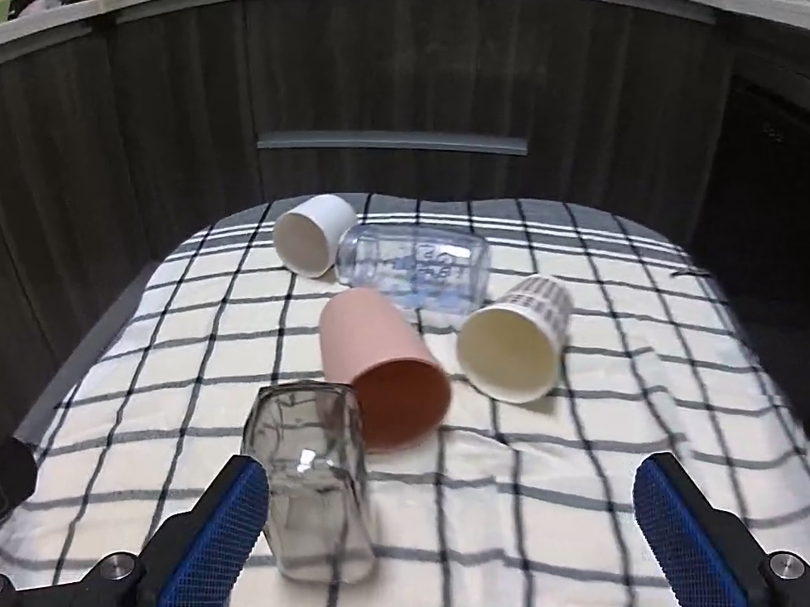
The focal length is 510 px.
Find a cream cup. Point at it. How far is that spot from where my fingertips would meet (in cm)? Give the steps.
Where the fingertips would meet: at (454, 463), depth ≈ 12.9 cm
Cream cup: at (514, 340), depth ≈ 34.4 cm
Ahead = object depth - fingertip depth = 34.4 - 12.9 = 21.5 cm
Right of the fingertips ≈ 4.2 cm
Down from the fingertips ≈ -2.4 cm
Distance = √(ahead² + right² + down²) = √(21.5² + 4.2² + (-2.4)²) = 22.0 cm
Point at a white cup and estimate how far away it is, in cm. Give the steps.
Position in the image: (310, 244)
Edge pixels: (291, 270), (329, 194)
Size in the image = √((329 - 291)² + (270 - 194)²) = 85 px
Actual size ≈ 8.3 cm
Depth = focal length · actual size / size in the image = 510 · 8.3 / 85 = 49.8 cm
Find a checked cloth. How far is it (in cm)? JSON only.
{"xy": [568, 498], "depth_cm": 29.6}
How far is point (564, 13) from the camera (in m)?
0.842
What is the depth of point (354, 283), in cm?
45.9
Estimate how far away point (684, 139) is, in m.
0.971
